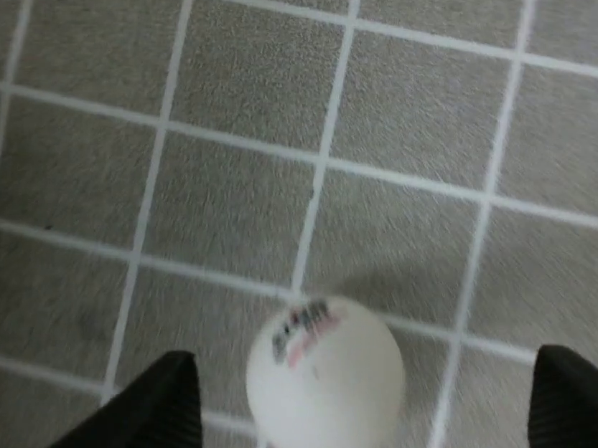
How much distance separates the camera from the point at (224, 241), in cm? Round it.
I'd say 19 centimetres.
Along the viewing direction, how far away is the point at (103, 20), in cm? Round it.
20 centimetres.
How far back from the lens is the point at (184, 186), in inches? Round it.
The camera is 8 inches from the point at (184, 186).
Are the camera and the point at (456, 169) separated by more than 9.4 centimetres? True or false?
True
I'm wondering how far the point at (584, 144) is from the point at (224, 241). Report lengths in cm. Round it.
roughly 11 centimetres
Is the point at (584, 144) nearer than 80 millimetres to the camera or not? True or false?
False
